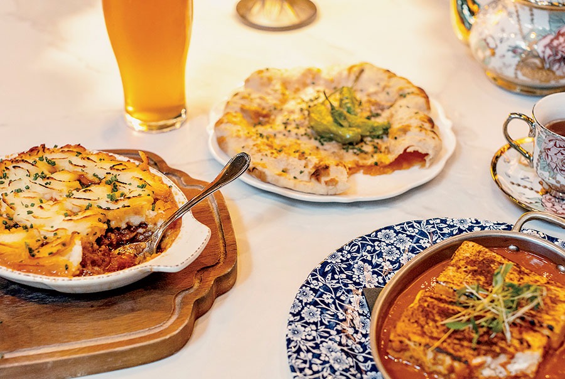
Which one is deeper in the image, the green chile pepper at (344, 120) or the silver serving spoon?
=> the green chile pepper
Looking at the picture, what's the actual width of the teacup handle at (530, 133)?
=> approximately 0.029 m
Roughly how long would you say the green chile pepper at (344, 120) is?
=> approximately 0.079 m
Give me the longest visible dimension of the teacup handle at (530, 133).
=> approximately 0.051 m
